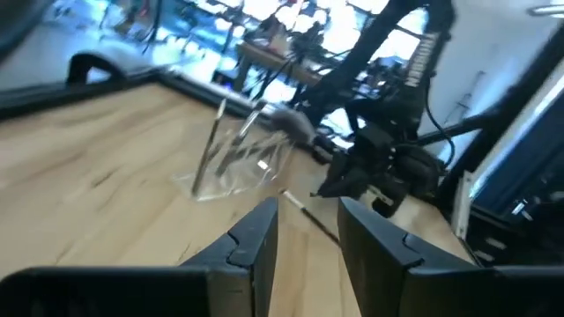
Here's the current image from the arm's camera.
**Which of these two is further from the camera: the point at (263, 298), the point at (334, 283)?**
It would be the point at (334, 283).

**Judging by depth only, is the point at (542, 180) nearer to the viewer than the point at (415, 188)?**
no

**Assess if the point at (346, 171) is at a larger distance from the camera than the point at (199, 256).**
yes

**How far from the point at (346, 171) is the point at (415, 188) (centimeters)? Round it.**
13 cm

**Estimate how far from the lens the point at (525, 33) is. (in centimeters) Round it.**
The point at (525, 33) sits about 350 cm away.

